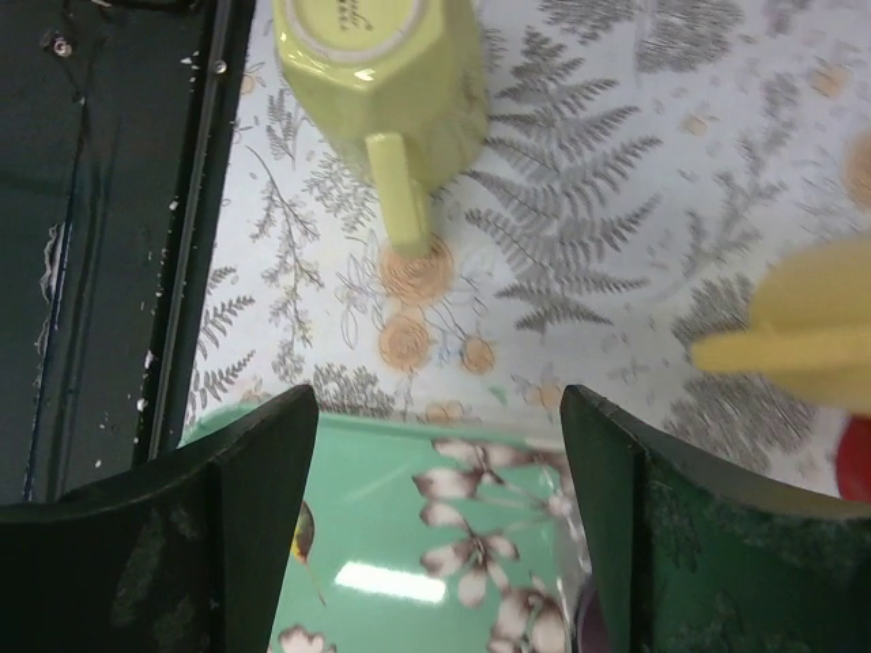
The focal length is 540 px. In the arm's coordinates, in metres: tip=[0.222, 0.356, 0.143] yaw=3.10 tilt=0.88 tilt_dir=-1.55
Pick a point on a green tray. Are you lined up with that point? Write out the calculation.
Green tray: at (425, 529)
Going straight down, the gripper lands at: (455, 371)
Gap right in the image ≈ -0.016 m
Gap up in the image ≈ -0.085 m
Image right, in the arm's axes = (cos(yaw), sin(yaw)) = (cos(3.10), sin(3.10)) = (-0.999, 0.042)
Image up, in the arm's axes = (-sin(yaw), cos(yaw)) = (-0.042, -0.999)
Move = gap right × image right + gap up × image up = -0.016 × (-0.999, 0.042) + (-0.085) × (-0.042, -0.999) = (0.020, 0.084) m
New position = tip + move = (0.222, 0.356) + (0.020, 0.084) = (0.242, 0.440) m
Distance to move = √(0.020² + 0.084²) = 0.086 m
Lined up (within 0.02 m)? 0.086 ≥ 0.02, so no
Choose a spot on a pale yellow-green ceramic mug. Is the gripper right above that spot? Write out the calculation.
Pale yellow-green ceramic mug: at (385, 74)
Going straight down, the gripper lands at: (455, 371)
Gap right in the image ≈ -0.017 m
Gap up in the image ≈ 0.104 m
Image right, in the arm's axes = (cos(yaw), sin(yaw)) = (cos(3.10), sin(3.10)) = (-0.999, 0.042)
Image up, in the arm's axes = (-sin(yaw), cos(yaw)) = (-0.042, -0.999)
Move = gap right × image right + gap up × image up = -0.017 × (-0.999, 0.042) + 0.104 × (-0.042, -0.999) = (0.013, -0.105) m
New position = tip + move = (0.222, 0.356) + (0.013, -0.105) = (0.235, 0.251) m
Distance to move = √(0.013² + (-0.105)²) = 0.106 m
Lined up (within 0.02 m)? 0.106 ≥ 0.02, so no
